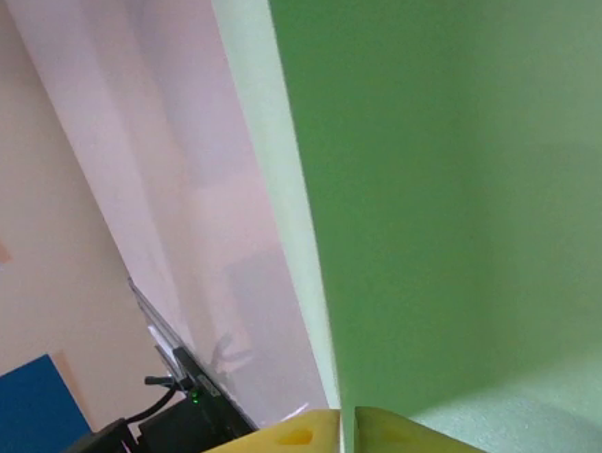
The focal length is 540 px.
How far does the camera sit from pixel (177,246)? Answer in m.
Maybe 0.336m.

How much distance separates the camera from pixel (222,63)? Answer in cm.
Somewhere near 15.6cm.

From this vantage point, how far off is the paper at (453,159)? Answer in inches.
3.3in.

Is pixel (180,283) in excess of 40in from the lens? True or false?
False.

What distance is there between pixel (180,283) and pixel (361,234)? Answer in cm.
Around 30.9cm.

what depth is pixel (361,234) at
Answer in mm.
It's about 95mm away.

